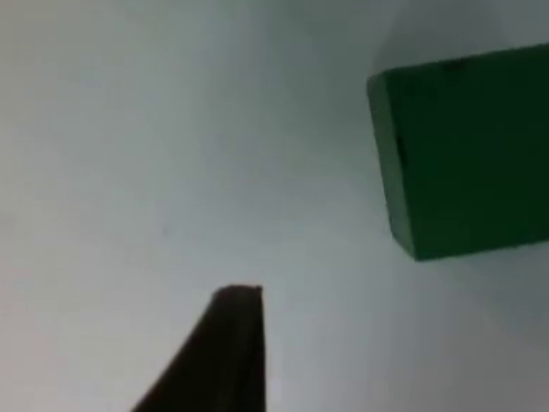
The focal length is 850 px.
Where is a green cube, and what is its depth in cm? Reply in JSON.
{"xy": [486, 147], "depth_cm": 21.9}
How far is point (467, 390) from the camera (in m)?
0.264
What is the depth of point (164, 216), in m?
0.262
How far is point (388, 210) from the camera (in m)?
0.264
